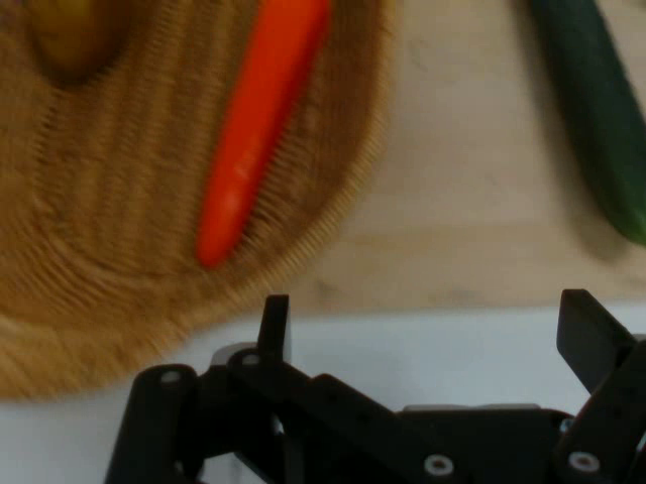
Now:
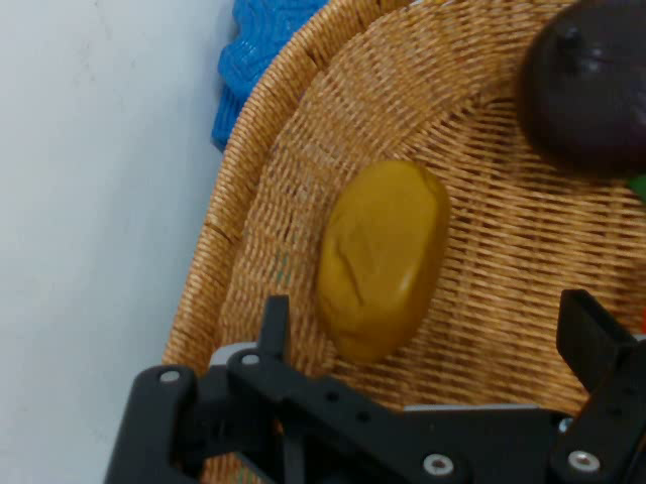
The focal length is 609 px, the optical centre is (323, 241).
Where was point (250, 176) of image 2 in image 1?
out of view
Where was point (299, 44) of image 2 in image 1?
out of view
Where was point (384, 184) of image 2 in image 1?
out of view
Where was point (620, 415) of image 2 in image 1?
on the gripper
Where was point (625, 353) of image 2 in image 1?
on the gripper
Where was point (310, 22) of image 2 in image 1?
out of view
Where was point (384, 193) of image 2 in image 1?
out of view
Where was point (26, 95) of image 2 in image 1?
out of view
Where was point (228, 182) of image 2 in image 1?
out of view
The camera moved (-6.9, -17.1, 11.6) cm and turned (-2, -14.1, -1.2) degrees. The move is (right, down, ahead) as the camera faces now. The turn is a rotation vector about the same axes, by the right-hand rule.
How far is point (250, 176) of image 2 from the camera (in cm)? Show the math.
In image 1: out of view, so can't triangulate
Depth by eye ~ 28.3 cm
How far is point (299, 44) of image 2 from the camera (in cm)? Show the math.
In image 1: out of view, so can't triangulate
Depth by eye ~ 28.6 cm
